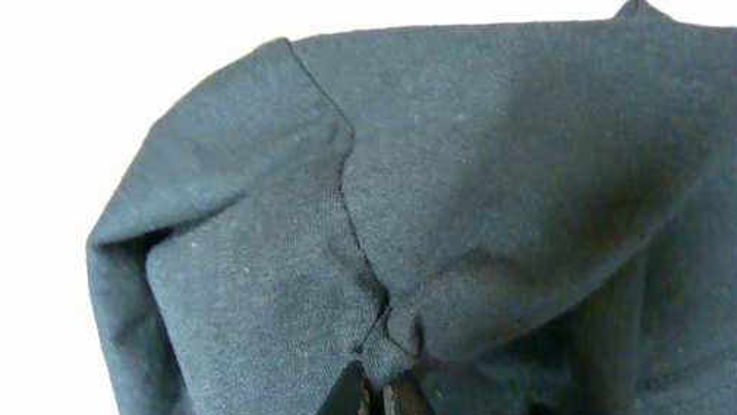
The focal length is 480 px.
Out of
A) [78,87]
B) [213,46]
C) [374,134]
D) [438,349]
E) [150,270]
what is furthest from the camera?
[78,87]

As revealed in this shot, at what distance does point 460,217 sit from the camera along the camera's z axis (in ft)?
0.385

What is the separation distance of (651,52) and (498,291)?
0.069 metres

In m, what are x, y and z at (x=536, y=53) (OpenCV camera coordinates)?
(0.044, -0.040, 0.122)

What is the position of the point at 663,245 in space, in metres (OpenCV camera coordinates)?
(0.073, 0.009, 0.116)

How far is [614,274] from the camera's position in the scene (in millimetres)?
114

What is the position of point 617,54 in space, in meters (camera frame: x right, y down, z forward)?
(0.062, -0.038, 0.117)

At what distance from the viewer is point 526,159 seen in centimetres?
11.7

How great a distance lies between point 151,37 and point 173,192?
10.5cm

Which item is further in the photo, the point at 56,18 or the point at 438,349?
the point at 56,18

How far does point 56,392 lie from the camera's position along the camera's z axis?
237 mm

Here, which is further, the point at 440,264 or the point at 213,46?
the point at 213,46

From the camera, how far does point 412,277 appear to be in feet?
0.385

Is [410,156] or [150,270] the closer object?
[410,156]

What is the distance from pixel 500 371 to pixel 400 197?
52 mm

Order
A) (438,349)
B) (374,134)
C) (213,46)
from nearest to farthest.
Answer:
(438,349), (374,134), (213,46)

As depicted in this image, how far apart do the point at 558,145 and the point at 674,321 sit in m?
0.052

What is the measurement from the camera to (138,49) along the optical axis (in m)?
0.213

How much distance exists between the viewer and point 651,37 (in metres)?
0.116

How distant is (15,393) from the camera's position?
9.77 inches

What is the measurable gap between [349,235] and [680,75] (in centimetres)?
8.9

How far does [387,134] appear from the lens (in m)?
0.128
